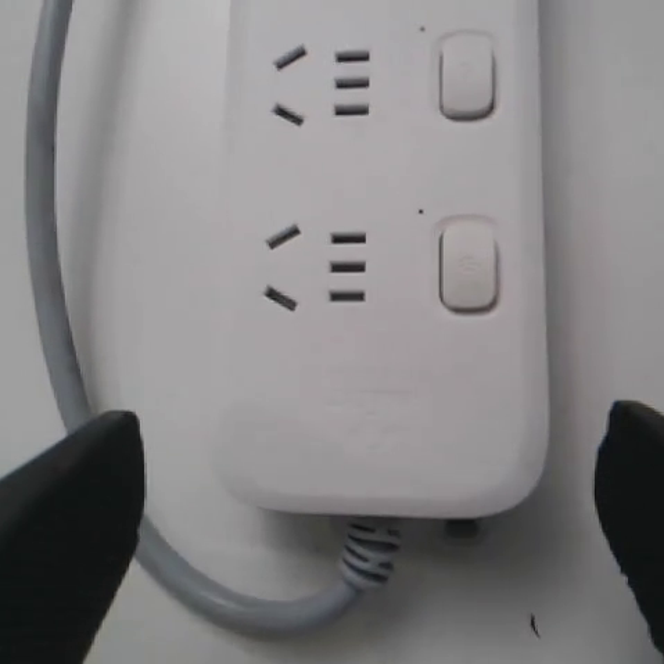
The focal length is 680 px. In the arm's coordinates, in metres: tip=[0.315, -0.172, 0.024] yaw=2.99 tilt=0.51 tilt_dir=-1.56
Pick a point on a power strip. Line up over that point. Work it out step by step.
Power strip: at (387, 416)
Spot straight below the gripper: (377, 474)
Error right in the image ≈ 0.002 m
Error up in the image ≈ 0.010 m
Image right, in the arm's axes = (cos(yaw), sin(yaw)) = (cos(2.99), sin(2.99)) = (-0.989, 0.151)
Image up, in the arm's axes = (-sin(yaw), cos(yaw)) = (-0.151, -0.989)
Move = error right × image right + error up × image up = 0.002 × (-0.989, 0.151) + 0.010 × (-0.151, -0.989) = (-0.003, -0.010) m
New position = tip + move = (0.315, -0.172) + (-0.003, -0.010) = (0.312, -0.182) m
Length of the move = √((-0.003)² + (-0.010)²) = 0.010 m
Lined up before the move (within 0.02 m)? 0.010 < 0.02, so yes
